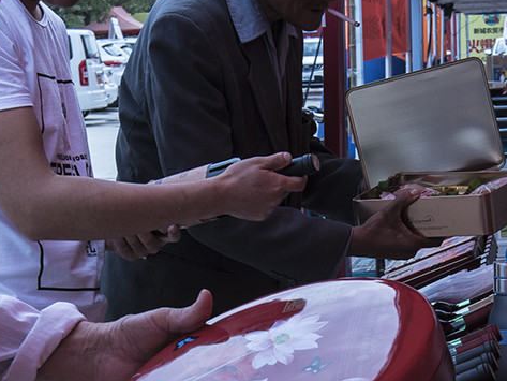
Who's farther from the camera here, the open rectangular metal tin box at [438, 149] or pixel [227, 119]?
It would be the open rectangular metal tin box at [438, 149].
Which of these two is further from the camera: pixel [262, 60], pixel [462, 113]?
It's pixel [462, 113].
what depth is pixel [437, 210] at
That's 5.1 ft.
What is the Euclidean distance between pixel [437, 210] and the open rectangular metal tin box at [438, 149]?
Roughly 1.2 ft in a straight line.
